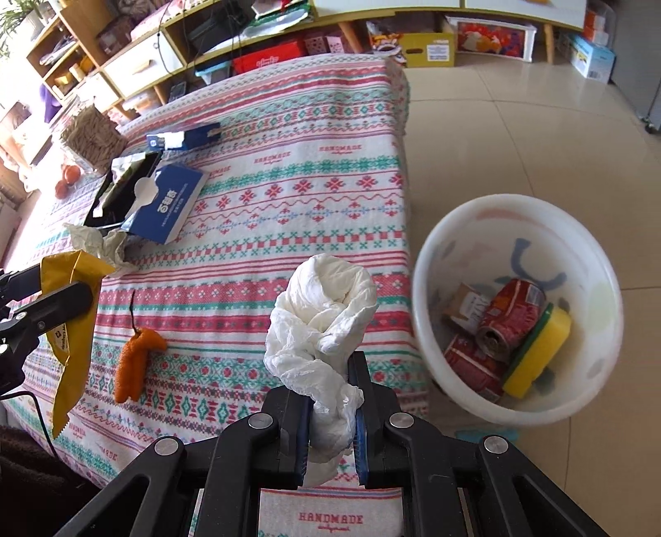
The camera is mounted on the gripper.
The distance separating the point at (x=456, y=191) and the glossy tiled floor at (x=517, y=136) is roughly 29 centimetres.
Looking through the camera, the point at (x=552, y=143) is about 55 centimetres away.
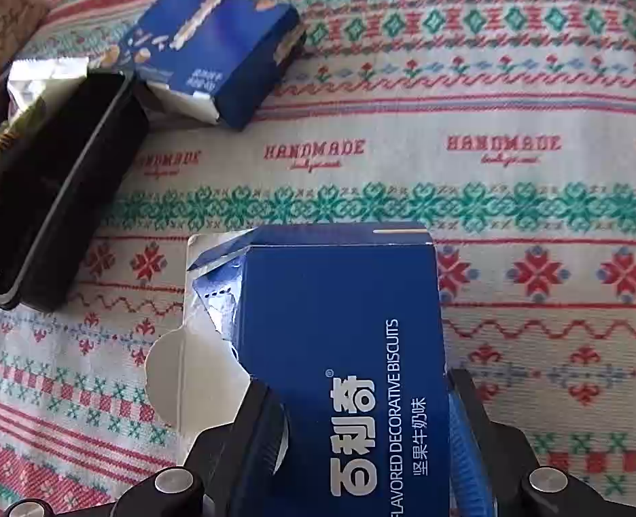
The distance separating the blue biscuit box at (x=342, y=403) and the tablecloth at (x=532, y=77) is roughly 14 centimetres.
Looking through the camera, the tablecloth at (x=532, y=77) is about 16 centimetres away.
